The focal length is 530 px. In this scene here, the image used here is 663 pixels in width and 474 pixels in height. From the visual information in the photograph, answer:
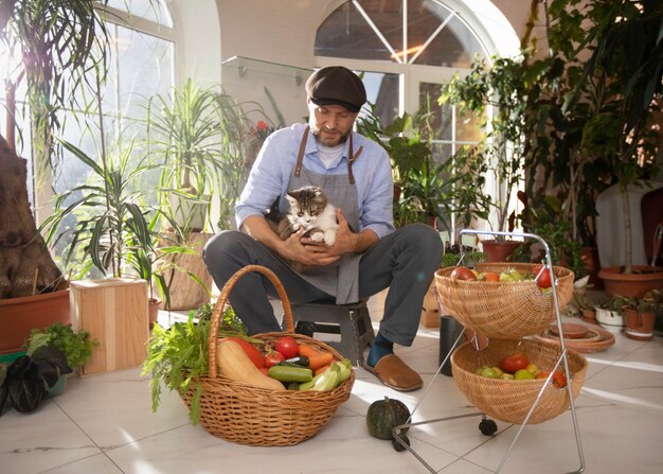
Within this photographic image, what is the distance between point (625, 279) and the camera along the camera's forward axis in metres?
2.96

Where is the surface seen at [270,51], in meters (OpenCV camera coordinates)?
(-0.41, -1.26, 3.61)

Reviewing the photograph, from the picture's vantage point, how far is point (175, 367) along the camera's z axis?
4.69ft

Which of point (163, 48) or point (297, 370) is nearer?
point (297, 370)

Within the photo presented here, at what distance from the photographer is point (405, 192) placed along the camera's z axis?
341 cm

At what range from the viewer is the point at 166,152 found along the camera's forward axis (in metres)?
2.98

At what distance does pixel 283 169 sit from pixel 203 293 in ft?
4.32

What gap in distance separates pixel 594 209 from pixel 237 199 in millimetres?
2312

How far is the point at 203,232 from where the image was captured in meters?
3.07

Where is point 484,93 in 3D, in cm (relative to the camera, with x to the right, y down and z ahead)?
(117, -110, 409)

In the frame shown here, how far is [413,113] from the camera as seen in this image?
4543mm

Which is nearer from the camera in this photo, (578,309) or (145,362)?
(145,362)

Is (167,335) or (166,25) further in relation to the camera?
(166,25)

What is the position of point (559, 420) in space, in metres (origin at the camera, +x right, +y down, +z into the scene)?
(0.69, 0.56, 1.62)

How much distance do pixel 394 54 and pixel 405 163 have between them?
1.58m

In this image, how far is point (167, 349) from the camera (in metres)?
1.49

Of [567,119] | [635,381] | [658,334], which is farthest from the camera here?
[567,119]

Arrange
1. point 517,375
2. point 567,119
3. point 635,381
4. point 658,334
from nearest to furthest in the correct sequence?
1. point 517,375
2. point 635,381
3. point 658,334
4. point 567,119

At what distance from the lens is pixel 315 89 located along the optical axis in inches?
77.0

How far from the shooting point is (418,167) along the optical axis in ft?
10.8

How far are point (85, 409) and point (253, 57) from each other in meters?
2.54

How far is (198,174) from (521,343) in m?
2.08

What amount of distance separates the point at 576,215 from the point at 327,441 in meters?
2.73
